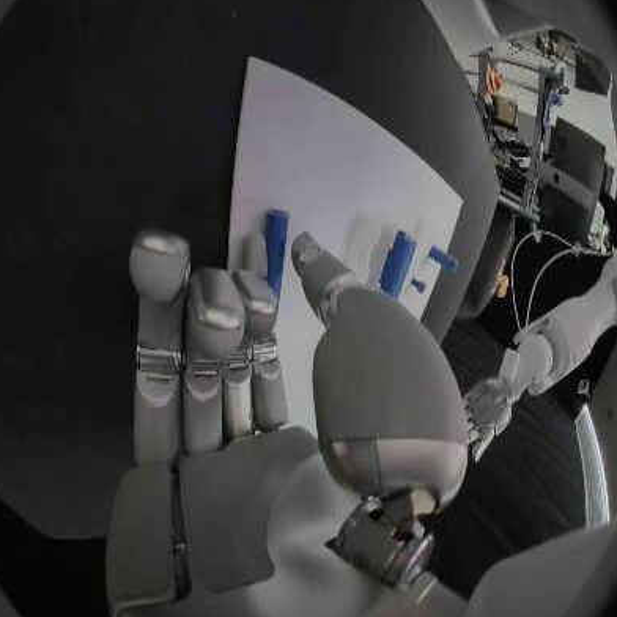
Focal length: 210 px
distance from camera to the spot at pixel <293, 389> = 23.2 cm
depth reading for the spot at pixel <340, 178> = 14.9 cm
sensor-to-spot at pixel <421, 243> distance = 25.5 cm
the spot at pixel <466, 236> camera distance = 40.7 cm
